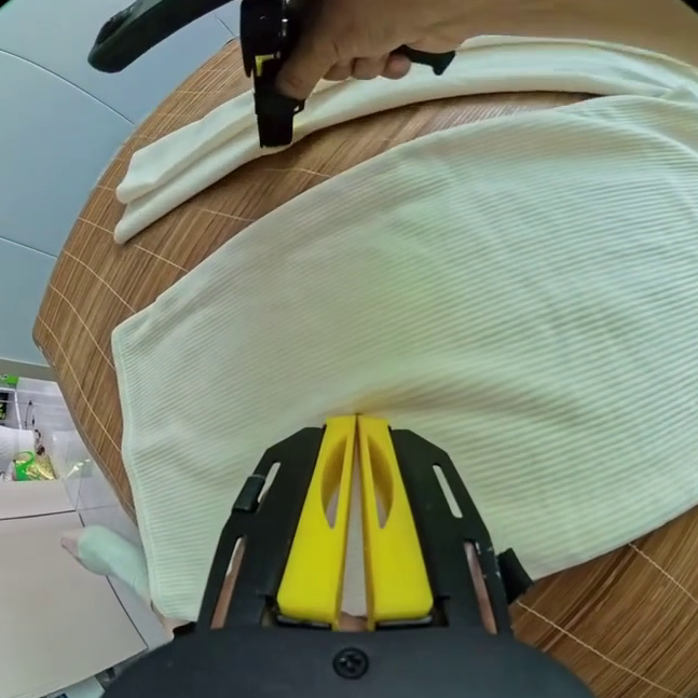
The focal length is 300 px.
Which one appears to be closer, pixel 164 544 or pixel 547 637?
pixel 547 637

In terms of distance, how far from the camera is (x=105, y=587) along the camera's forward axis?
103.1 cm

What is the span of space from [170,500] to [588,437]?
352 millimetres

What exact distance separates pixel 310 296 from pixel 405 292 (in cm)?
7.5

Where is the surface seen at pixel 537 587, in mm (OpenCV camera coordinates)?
(137, 158, 143)

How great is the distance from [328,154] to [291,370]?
23.7 centimetres

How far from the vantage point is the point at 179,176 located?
0.38 metres

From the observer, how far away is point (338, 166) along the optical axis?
0.934ft

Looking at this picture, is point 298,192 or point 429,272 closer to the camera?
point 429,272

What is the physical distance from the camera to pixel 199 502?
227 mm

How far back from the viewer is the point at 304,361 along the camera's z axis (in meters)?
0.23

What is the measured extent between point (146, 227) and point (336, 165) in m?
0.30

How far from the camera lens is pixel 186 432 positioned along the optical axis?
25.0 centimetres

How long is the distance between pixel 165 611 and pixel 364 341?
12.82 inches

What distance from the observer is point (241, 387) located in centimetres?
24.2

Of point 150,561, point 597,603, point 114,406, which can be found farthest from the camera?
point 114,406

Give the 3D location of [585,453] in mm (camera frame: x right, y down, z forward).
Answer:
(157, 59, 156)

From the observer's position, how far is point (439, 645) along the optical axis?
0.119 ft

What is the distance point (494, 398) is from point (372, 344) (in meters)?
0.09

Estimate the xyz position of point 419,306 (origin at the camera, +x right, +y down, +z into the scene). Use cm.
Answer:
(4.9, -3.1, 21.6)

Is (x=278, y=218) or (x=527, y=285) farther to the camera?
(x=278, y=218)

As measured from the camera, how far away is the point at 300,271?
0.25m

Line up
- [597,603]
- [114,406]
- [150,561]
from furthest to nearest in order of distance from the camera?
[114,406] → [150,561] → [597,603]
